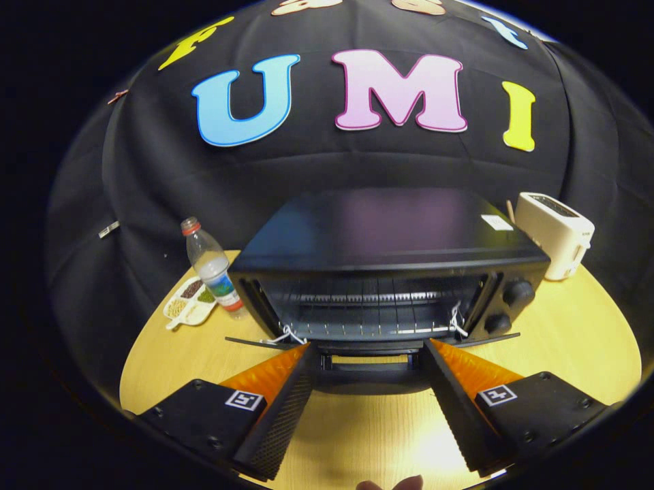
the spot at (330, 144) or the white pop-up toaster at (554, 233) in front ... white pop-up toaster at (554, 233)
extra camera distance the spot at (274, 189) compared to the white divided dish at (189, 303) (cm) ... 19.2
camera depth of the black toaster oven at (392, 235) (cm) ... 21.1
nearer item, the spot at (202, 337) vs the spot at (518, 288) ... spot at (518, 288)
